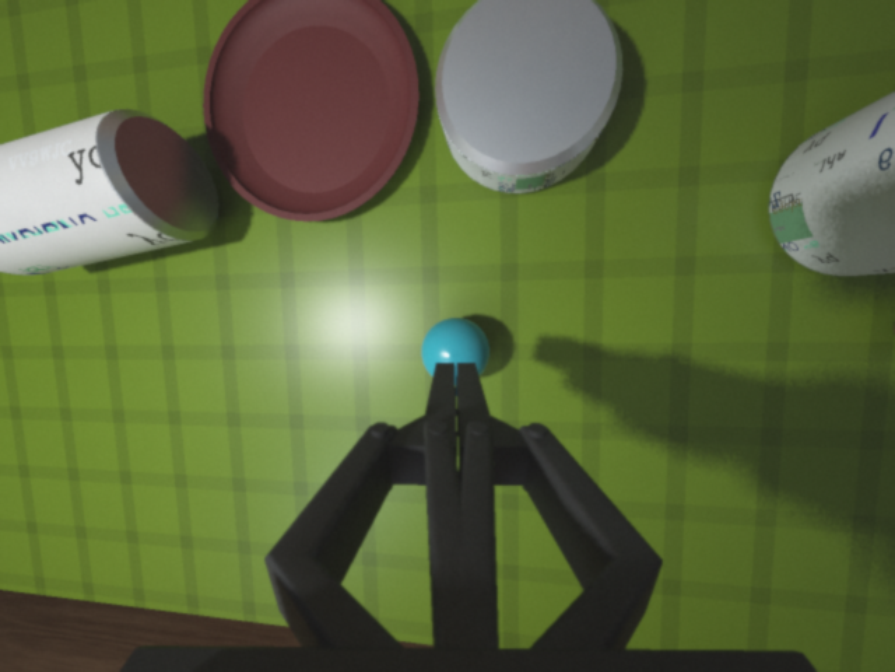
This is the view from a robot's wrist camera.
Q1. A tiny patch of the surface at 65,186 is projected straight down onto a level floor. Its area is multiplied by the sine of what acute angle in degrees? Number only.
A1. 73

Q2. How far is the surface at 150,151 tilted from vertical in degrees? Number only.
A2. 0

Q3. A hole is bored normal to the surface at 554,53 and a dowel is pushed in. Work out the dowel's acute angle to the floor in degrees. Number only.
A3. 90

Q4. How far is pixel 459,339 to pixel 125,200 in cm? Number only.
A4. 17.3

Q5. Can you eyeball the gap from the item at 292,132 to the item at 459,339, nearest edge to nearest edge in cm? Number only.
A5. 8.1

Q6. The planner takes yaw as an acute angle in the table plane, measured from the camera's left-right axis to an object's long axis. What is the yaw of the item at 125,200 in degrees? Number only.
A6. 9

